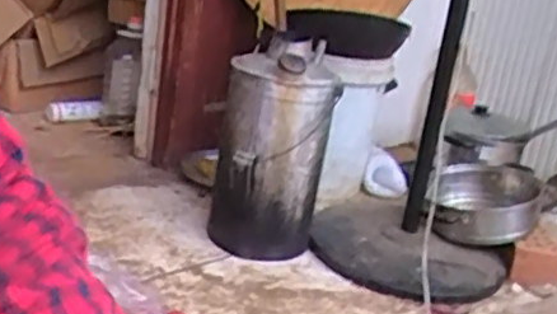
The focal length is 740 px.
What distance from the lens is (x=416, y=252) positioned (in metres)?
1.418

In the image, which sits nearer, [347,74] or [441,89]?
[441,89]

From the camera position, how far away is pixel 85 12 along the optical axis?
190.3 centimetres

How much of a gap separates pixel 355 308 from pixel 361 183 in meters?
0.515

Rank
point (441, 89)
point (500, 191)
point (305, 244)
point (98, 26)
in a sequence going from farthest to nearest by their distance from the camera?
point (98, 26), point (500, 191), point (305, 244), point (441, 89)

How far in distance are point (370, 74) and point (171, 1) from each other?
1.477 feet

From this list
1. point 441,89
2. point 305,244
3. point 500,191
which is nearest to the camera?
point 441,89

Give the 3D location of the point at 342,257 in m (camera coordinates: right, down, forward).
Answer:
(0.124, 0.194, 1.433)

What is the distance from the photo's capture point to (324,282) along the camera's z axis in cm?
138.9

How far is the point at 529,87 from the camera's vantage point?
1.662 m

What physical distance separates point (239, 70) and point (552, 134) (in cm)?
78.8

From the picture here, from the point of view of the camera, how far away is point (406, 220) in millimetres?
1524

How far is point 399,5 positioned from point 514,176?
0.441 m

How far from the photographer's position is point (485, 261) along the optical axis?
4.919 ft

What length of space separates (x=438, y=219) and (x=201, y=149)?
1.728ft

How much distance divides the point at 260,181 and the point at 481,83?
0.758 metres

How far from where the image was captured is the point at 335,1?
61.58 inches

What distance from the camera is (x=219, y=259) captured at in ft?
4.593

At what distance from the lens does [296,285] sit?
1373 millimetres

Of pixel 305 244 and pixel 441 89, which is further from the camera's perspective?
pixel 305 244

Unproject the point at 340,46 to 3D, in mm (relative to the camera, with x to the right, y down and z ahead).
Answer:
(137, -245, 1636)

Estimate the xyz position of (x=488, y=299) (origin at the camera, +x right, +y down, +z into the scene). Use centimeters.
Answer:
(39.1, 26.5, 138.3)

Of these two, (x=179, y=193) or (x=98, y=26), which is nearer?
(x=179, y=193)
